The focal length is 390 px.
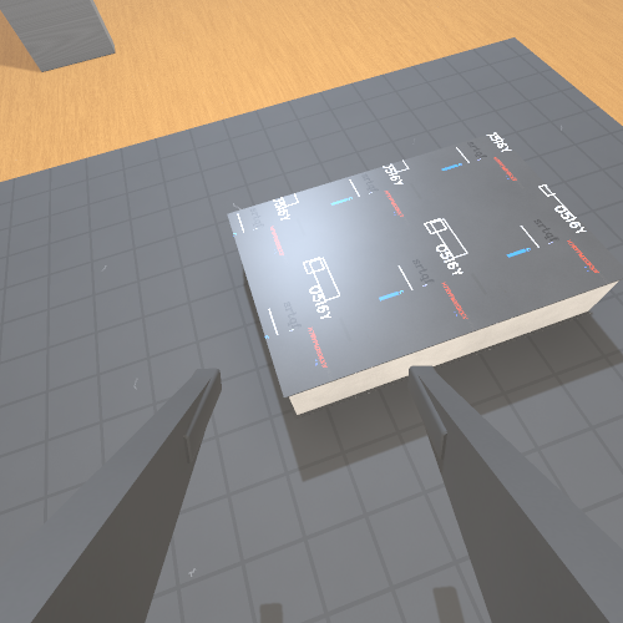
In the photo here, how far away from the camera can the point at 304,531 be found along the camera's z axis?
0.575ft

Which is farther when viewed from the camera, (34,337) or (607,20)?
(607,20)

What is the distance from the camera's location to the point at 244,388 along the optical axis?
21.4 cm

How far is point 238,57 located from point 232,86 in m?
0.235

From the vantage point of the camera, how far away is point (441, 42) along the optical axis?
181.7 centimetres

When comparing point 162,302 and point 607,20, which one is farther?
point 607,20

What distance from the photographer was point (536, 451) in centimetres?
18.3

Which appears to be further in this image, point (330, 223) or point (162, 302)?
point (162, 302)

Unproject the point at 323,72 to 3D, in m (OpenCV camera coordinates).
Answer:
(0.053, -1.060, 1.780)

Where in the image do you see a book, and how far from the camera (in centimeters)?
[414,269], 20.1 centimeters

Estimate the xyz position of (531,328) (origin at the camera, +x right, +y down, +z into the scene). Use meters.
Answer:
(0.119, 0.009, 0.210)

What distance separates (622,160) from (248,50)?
6.849ft

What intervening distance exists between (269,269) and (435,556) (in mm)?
156

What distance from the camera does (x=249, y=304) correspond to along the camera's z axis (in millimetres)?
242

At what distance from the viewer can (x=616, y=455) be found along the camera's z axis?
0.179m

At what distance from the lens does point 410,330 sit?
183 millimetres

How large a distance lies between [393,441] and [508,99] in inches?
11.64

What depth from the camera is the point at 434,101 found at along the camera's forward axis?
0.329 meters
